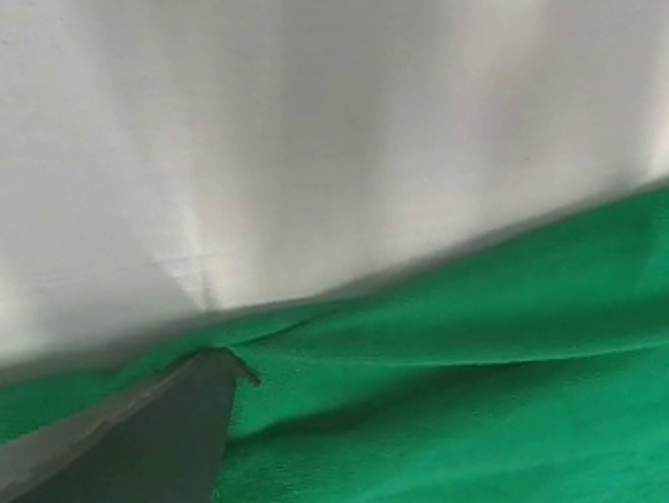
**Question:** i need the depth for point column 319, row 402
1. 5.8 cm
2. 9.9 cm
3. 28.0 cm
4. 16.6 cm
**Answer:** 4

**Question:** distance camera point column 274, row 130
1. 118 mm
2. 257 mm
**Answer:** 1

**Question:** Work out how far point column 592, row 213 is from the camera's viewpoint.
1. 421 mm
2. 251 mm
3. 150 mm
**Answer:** 3

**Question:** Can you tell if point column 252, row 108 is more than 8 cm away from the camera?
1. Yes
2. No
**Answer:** 1

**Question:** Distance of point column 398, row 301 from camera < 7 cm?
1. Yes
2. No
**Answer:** 2

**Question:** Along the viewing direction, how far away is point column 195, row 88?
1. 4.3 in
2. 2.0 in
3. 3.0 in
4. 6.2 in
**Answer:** 1

